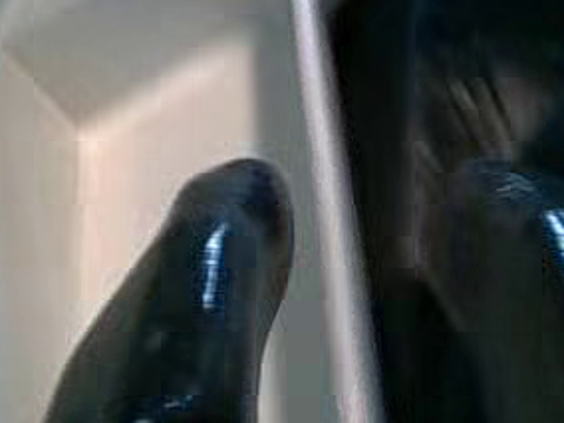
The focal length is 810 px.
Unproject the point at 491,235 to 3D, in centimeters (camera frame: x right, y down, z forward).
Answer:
(2.1, 0.2, 8.2)

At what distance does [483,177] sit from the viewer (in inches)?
3.49

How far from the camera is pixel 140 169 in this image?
0.499 ft

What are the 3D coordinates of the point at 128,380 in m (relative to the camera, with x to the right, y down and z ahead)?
(-0.012, 0.013, 0.066)

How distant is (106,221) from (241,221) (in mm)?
72

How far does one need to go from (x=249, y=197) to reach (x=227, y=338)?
23mm

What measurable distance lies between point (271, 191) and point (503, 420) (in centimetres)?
3.4

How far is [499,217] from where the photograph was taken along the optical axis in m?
0.082

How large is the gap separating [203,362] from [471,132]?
0.073 metres

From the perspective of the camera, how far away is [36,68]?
6.22 inches

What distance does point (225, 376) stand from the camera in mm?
67

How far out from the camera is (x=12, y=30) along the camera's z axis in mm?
158

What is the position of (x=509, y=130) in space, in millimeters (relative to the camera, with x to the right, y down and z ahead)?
(36, -13, 126)

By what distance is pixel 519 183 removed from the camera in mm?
84

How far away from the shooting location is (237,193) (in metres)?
0.091

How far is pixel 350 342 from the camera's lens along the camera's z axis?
0.333ft

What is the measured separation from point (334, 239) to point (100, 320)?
3.4 centimetres
